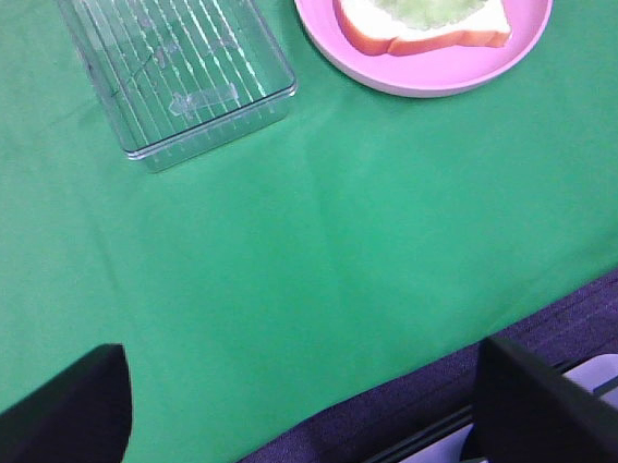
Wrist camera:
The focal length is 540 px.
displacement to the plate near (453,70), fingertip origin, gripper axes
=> 12.9cm to the right; 4.4cm up; 35.5cm forward
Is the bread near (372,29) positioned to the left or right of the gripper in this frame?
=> right
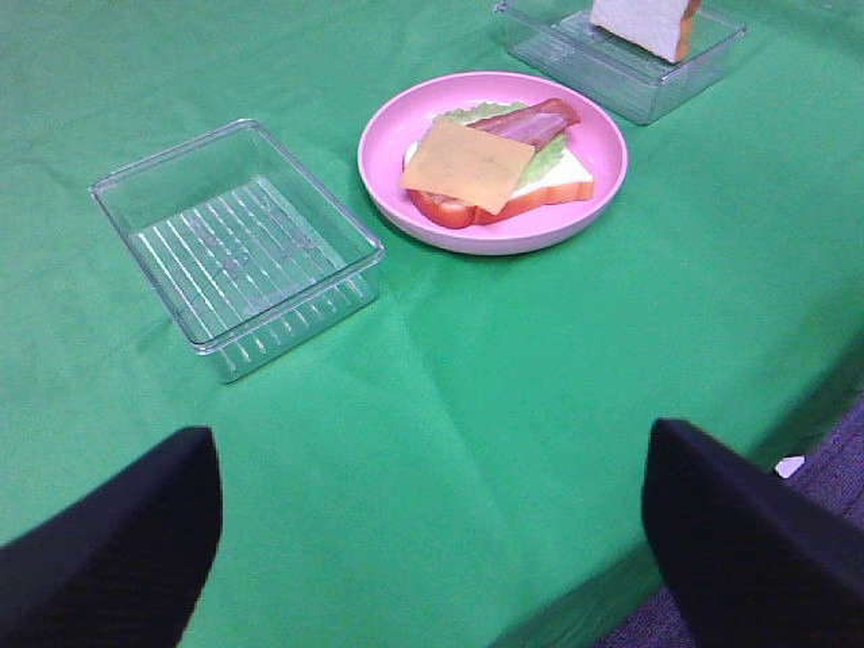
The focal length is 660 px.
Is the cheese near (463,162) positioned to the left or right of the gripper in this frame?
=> right
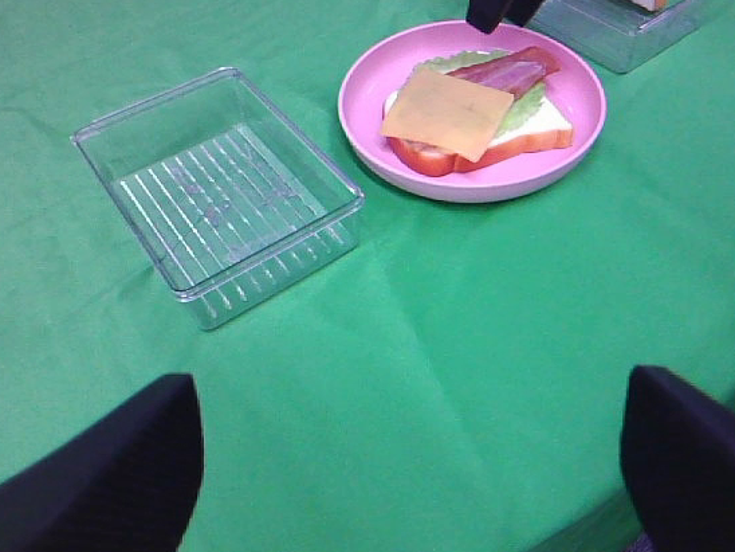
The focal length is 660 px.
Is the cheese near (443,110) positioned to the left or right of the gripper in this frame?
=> right
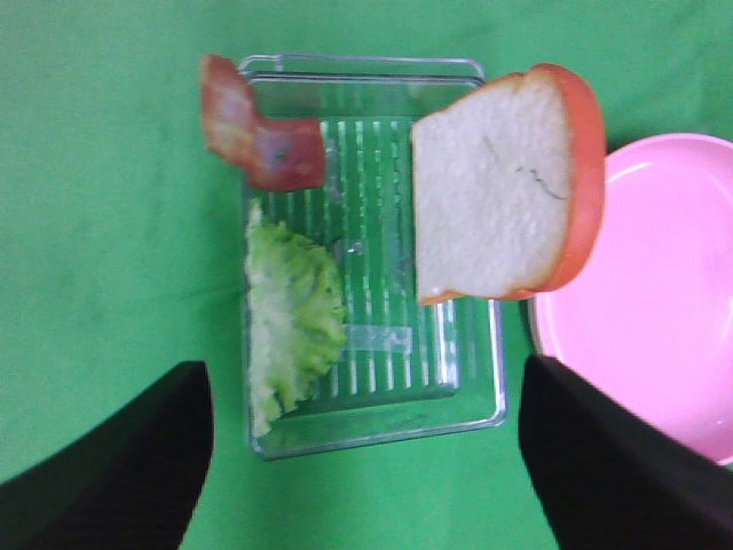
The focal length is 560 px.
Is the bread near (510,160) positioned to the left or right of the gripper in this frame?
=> right
